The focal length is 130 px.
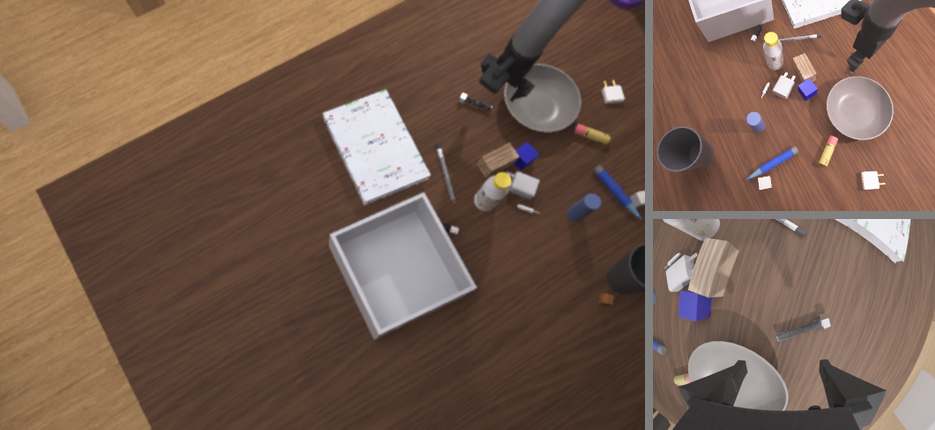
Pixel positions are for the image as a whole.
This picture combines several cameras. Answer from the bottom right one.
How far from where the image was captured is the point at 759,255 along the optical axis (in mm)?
150

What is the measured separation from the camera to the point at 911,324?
0.182 metres

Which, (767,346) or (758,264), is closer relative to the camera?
(758,264)

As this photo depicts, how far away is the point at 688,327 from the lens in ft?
0.548

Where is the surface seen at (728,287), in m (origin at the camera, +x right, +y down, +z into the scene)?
(-0.090, -0.051, 0.157)

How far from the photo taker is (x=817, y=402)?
0.207m

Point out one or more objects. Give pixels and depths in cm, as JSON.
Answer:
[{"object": "bowl", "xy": [755, 383], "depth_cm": 18.8}, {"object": "block", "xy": [713, 267], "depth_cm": 11.4}, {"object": "bolt", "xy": [812, 325], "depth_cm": 16.0}, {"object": "battery", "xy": [682, 379], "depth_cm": 16.8}, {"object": "plug", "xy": [680, 273], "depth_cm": 12.4}]

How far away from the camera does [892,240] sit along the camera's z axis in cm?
12.8

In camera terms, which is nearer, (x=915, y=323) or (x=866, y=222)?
(x=866, y=222)

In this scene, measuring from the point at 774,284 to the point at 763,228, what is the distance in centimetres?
8.4

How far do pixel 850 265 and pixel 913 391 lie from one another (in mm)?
2033

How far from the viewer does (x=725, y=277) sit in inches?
5.63

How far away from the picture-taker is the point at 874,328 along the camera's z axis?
17.9 centimetres

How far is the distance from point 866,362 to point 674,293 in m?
0.351

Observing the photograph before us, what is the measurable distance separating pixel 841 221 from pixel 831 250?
0.054 meters

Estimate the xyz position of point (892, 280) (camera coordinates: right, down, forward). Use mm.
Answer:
(162, -73, 163)

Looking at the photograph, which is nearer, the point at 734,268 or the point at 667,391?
the point at 734,268

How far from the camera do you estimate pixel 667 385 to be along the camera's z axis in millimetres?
196
